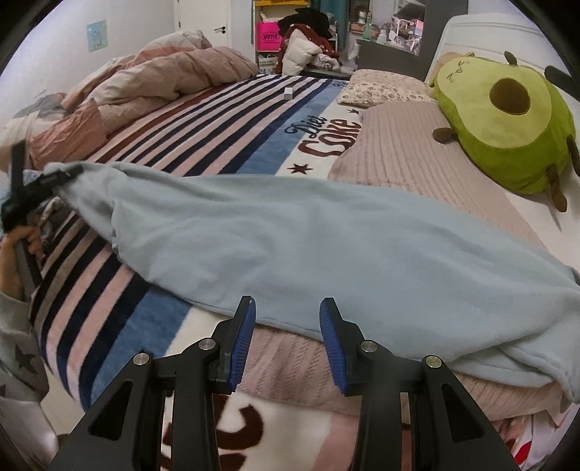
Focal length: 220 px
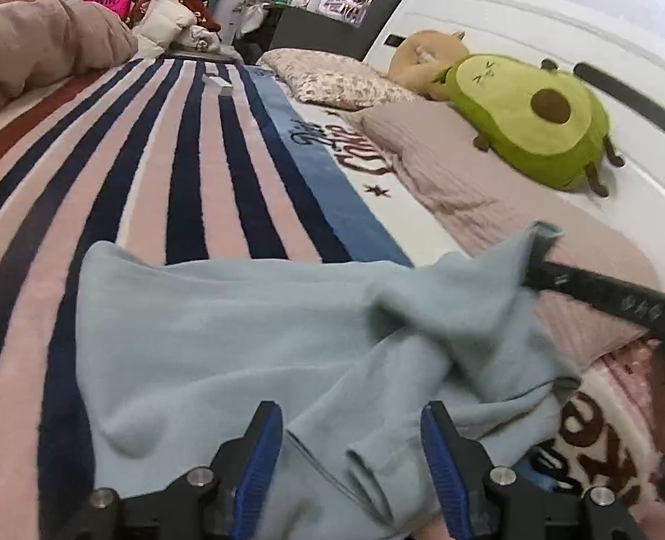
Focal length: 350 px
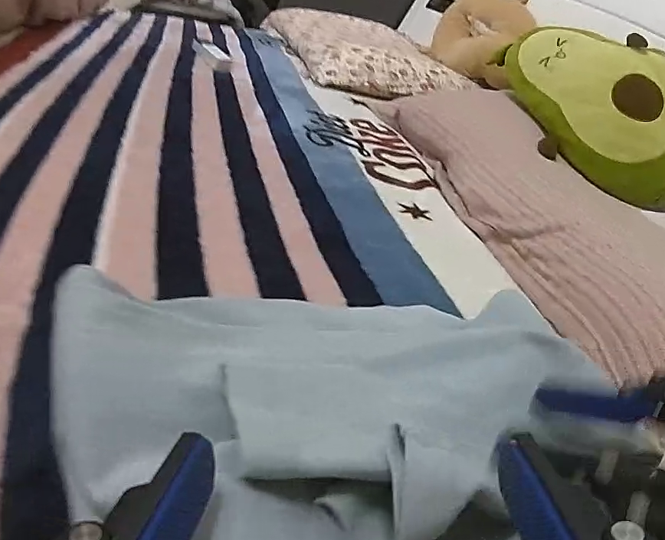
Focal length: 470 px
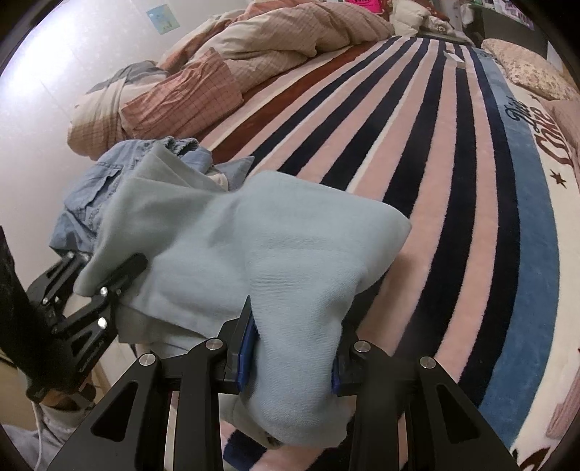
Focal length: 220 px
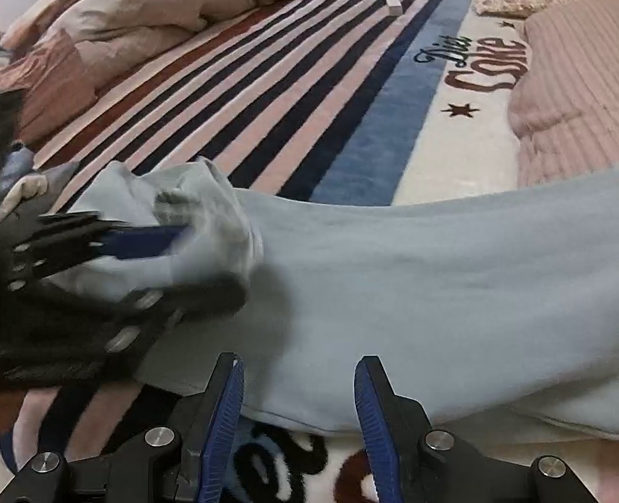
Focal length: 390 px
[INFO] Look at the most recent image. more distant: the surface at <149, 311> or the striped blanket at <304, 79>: the striped blanket at <304, 79>
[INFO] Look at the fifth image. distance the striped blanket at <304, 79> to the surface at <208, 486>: 20.3 in
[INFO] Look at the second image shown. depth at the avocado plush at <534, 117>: 21.1 in
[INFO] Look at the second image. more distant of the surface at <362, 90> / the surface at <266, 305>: the surface at <362, 90>
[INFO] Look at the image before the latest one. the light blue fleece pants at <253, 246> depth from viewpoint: 4.9 in
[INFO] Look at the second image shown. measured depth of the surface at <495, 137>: 23.0 in
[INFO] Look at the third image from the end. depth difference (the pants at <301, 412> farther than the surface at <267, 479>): 1.3 in
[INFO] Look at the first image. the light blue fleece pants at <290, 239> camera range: 8.2 in
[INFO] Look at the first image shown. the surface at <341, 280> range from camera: 6.4 in
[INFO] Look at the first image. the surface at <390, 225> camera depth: 6.7 in
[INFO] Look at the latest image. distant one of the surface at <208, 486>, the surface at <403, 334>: the surface at <403, 334>
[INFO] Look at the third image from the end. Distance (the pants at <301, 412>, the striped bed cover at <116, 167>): 11.6 in
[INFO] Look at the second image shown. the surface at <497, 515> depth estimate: 2.2 in
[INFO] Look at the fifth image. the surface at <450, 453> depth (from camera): 2.7 in
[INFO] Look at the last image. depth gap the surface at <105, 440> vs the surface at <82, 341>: 3.1 in
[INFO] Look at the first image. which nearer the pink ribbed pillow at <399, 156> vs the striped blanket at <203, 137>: the pink ribbed pillow
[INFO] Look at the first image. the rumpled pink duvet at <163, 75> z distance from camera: 21.5 in
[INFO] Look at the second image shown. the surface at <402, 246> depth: 14.2 in
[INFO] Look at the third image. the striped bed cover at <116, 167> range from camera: 14.4 in
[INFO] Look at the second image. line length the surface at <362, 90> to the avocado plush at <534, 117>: 16.8 in
